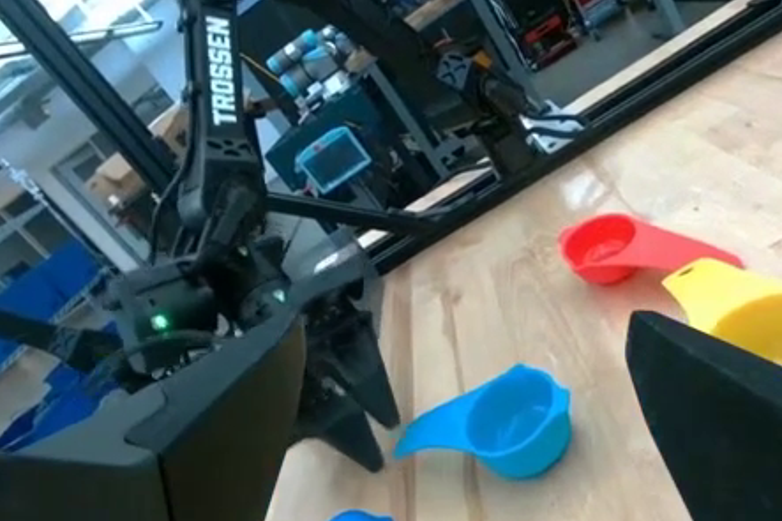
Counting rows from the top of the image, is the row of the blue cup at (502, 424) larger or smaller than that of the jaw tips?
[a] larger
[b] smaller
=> [a] larger
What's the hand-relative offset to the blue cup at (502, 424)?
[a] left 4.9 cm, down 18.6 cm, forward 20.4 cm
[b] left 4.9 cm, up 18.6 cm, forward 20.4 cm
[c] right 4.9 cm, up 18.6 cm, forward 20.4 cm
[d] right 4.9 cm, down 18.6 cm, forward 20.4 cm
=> [d] right 4.9 cm, down 18.6 cm, forward 20.4 cm
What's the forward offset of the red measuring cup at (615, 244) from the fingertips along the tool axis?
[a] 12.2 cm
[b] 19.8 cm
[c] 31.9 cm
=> [c] 31.9 cm
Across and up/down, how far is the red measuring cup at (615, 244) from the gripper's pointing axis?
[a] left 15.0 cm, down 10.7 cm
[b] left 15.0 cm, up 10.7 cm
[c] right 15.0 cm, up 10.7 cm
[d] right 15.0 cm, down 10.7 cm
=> [d] right 15.0 cm, down 10.7 cm
